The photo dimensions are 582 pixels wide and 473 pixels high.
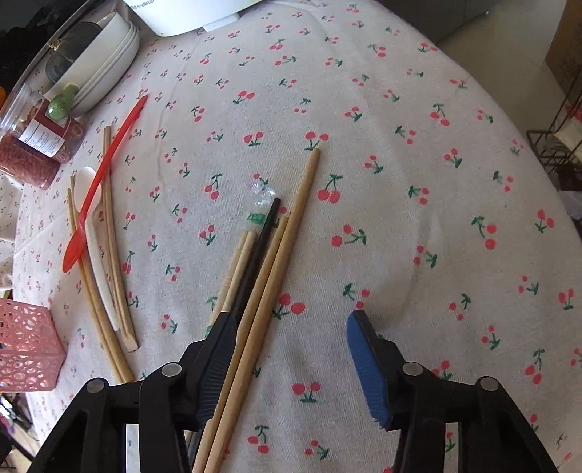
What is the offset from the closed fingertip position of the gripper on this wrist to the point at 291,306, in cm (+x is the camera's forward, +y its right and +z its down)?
(0.5, -0.2, -0.5)

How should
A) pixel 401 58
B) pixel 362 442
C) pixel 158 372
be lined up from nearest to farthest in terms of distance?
1. pixel 158 372
2. pixel 362 442
3. pixel 401 58

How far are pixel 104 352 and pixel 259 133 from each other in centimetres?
20.2

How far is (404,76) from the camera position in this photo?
0.491ft

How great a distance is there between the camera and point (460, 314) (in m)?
0.109

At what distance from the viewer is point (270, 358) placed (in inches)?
5.12

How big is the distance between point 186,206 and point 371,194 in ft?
0.384

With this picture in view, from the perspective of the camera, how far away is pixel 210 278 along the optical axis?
0.151 meters

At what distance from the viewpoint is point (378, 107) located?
5.87 inches

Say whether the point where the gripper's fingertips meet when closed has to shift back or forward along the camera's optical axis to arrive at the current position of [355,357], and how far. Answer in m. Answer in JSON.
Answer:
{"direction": "back", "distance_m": 0.028}

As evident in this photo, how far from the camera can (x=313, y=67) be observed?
0.563 feet

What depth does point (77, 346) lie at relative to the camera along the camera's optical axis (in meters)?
0.173

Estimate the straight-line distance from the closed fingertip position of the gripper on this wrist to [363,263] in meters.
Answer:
0.044

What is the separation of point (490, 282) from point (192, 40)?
0.355 meters

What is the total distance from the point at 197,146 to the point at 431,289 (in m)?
0.177

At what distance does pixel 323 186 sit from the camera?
14.6 cm

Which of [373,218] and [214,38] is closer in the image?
[373,218]

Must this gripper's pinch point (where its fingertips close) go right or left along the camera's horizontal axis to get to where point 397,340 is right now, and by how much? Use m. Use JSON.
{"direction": "right", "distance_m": 0.049}

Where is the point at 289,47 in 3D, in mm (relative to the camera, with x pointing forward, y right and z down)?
(185, -3, -168)

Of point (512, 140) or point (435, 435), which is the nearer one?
point (435, 435)

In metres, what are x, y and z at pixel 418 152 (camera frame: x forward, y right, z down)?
(0.135, 0.071, -0.052)

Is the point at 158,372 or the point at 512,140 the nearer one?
the point at 158,372

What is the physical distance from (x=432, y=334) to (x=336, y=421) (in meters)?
0.064

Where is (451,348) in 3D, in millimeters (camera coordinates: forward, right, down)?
(106, 76, 49)

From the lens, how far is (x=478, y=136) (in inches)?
4.94

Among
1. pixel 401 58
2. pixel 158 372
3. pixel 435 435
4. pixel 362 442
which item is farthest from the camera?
pixel 401 58
